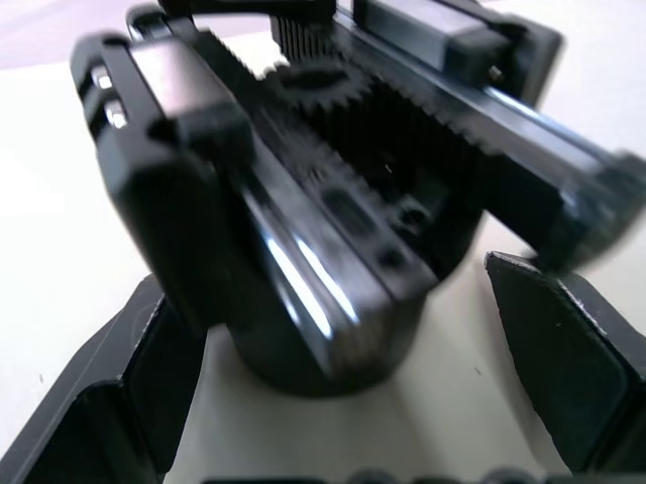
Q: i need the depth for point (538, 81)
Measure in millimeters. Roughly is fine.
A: Around 65 mm.
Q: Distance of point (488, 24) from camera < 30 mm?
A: No.
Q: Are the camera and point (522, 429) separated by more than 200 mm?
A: No.
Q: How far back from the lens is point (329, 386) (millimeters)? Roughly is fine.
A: Around 85 mm.
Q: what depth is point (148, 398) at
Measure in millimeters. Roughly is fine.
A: Around 64 mm.
